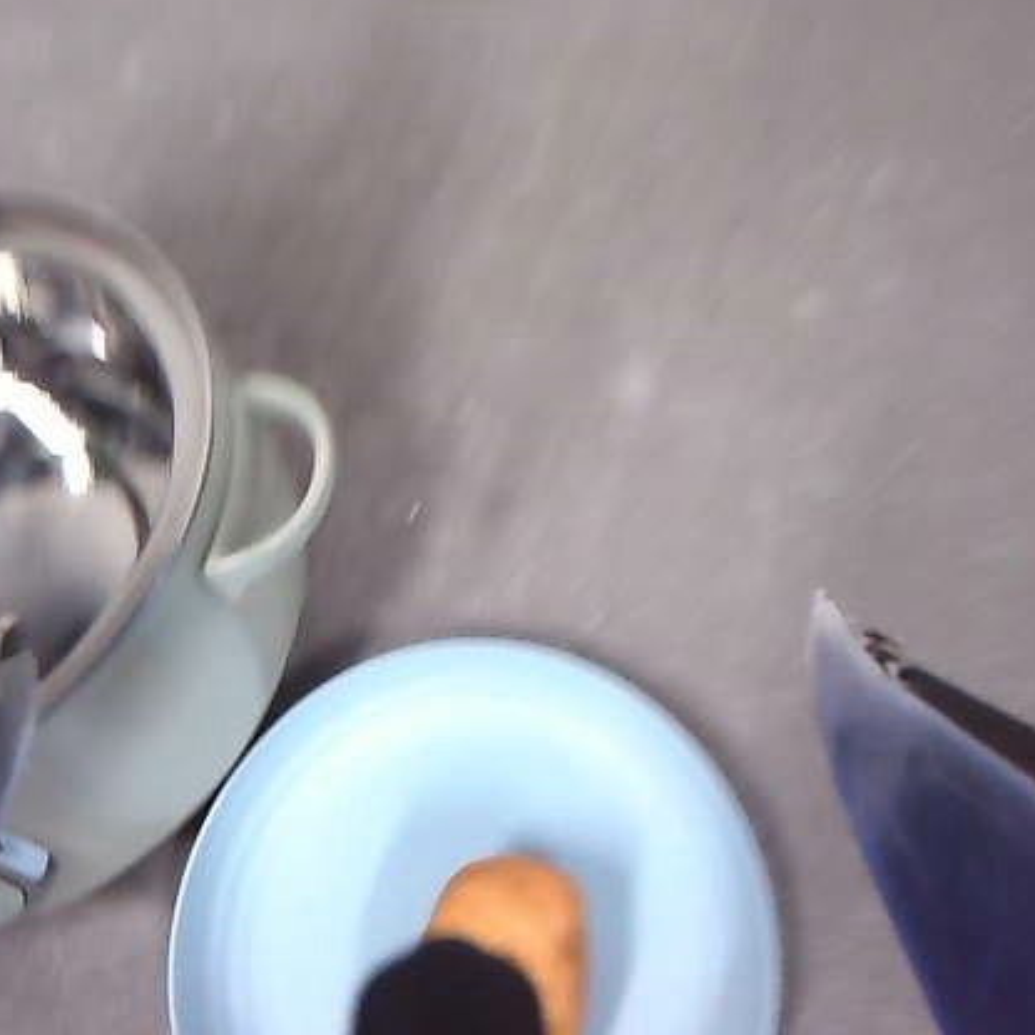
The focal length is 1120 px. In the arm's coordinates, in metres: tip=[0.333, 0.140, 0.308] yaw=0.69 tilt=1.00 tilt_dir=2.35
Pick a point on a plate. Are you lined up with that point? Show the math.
Plate: pixel (456, 750)
Going straight down, the gripper lands at: (521, 1000)
Gap right in the image ≈ -0.022 m
Gap up in the image ≈ 0.091 m
Image right, in the arm's axes = (cos(yaw), sin(yaw)) = (cos(0.69), sin(0.69)) = (0.771, 0.637)
Image up, in the arm's axes = (-sin(yaw), cos(yaw)) = (-0.637, 0.771)
Move = gap right * image right + gap up * image up = -0.022 * (0.771, 0.637) + 0.091 * (-0.637, 0.771) = (-0.075, 0.056) m
Target = tip + move = (0.333, 0.140) + (-0.075, 0.056) = (0.258, 0.196) m
Length of the move = sqrt((-0.075)^2 + 0.056^2) = 0.094 m
Lined up (within 0.02 m)? 0.094 >= 0.02, so no
